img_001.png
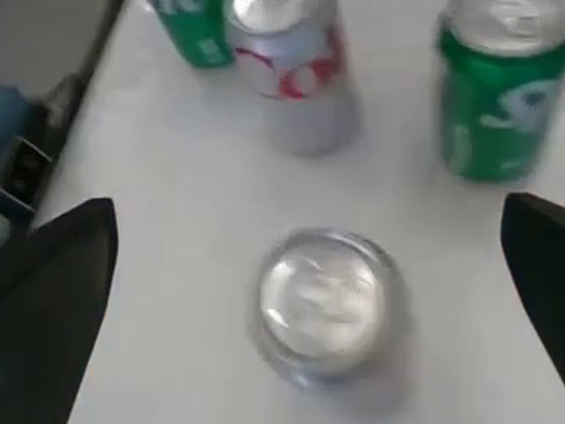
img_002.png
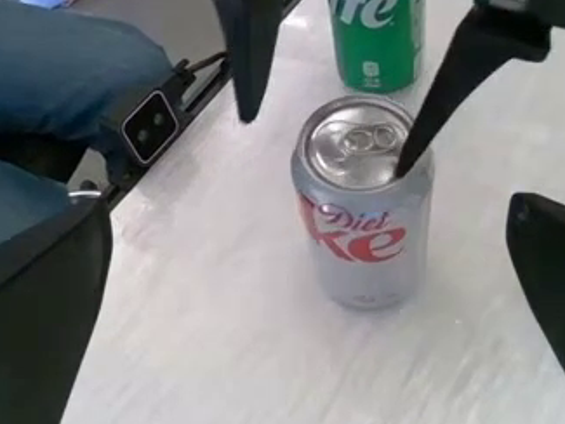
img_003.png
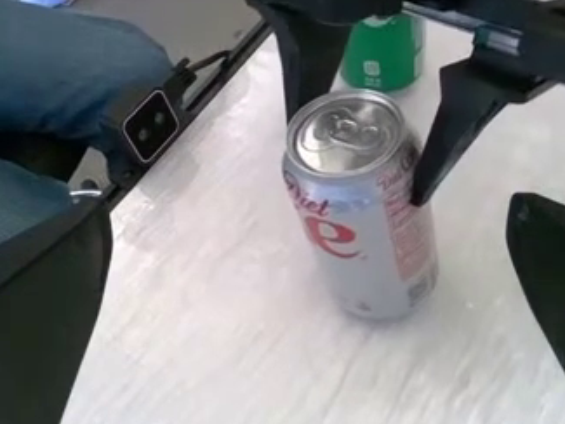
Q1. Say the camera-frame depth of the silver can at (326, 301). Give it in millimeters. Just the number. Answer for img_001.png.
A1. 211

